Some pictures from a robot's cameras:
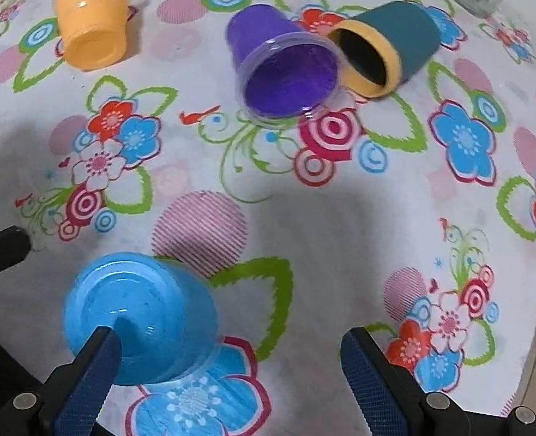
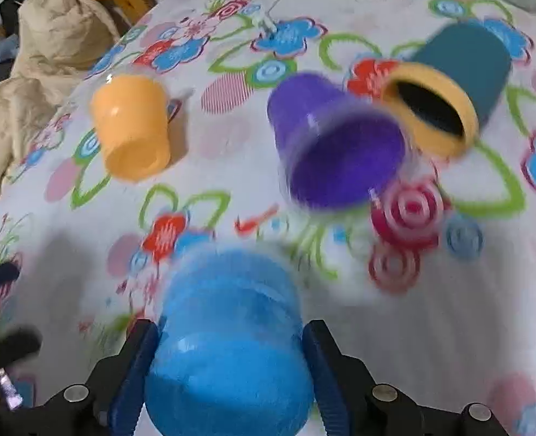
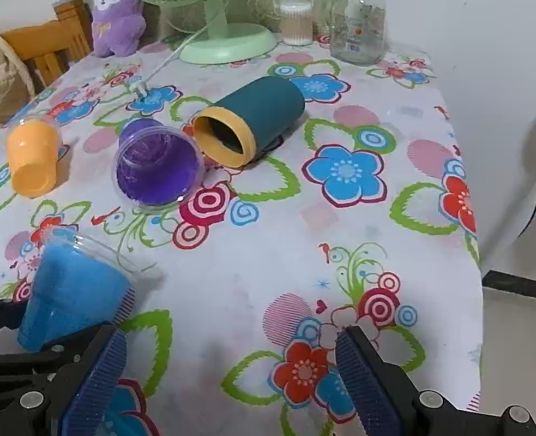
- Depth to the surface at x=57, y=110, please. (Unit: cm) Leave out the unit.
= 46.0
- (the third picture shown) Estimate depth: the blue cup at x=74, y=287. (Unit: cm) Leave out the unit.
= 17.2
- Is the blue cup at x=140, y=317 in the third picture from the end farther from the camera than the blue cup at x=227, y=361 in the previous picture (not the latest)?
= yes
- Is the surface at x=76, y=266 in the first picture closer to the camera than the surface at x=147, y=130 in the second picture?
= yes
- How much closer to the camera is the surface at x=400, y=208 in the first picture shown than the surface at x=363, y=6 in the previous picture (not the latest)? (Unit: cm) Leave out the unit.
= 8.7
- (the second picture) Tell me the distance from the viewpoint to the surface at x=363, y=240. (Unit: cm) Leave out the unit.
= 19.0
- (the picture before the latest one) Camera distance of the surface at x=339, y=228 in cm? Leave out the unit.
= 19.9
